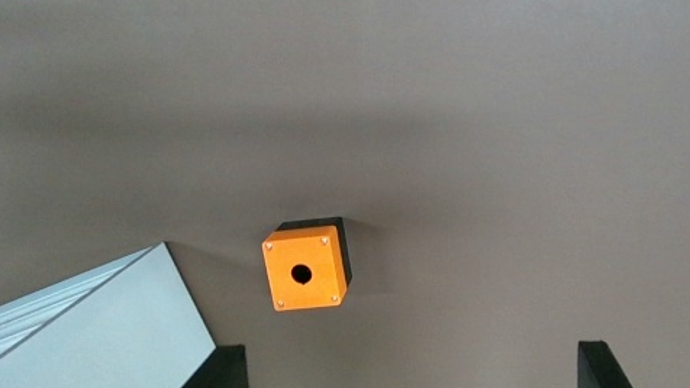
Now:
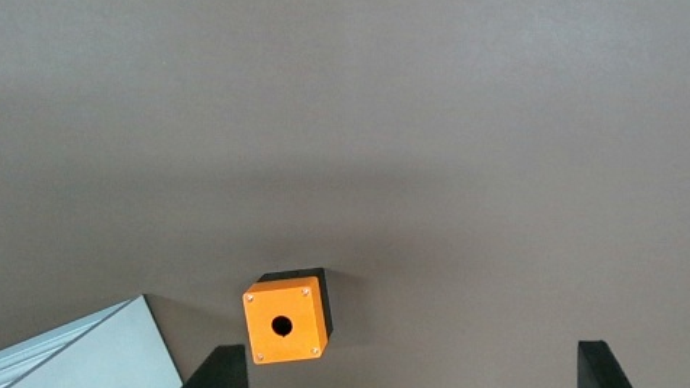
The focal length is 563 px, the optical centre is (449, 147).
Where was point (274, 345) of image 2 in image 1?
[294, 292]
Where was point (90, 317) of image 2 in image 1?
[113, 264]
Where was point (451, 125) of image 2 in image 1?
[471, 72]
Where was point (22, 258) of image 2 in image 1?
[45, 205]
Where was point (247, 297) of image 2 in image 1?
[266, 245]
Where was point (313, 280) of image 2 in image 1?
[332, 229]
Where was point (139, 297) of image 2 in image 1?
[161, 244]
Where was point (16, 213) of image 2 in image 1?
[36, 161]
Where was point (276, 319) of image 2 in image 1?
[295, 267]
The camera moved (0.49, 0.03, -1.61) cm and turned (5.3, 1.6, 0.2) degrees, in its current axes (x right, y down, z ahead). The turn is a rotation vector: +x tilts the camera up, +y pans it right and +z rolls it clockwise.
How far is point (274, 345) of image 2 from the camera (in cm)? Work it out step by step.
Match in image 1: (294, 292)
Lens distortion: small
With the camera's turn undone = (294, 292) rotated by (-5.3, -1.6, -0.2) degrees = (273, 351)
Parallax in y = 351 - 345 = 6 px, too small to triangulate
Estimated depth: about 58.1 cm
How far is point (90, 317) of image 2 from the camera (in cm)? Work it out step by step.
Match in image 1: (113, 264)
Lens distortion: small
With the camera's turn undone = (113, 264) rotated by (-5.3, -1.6, -0.2) degrees = (83, 323)
Parallax in x = 83 - 90 = -7 px, too small to triangulate
Estimated depth: about 61.8 cm
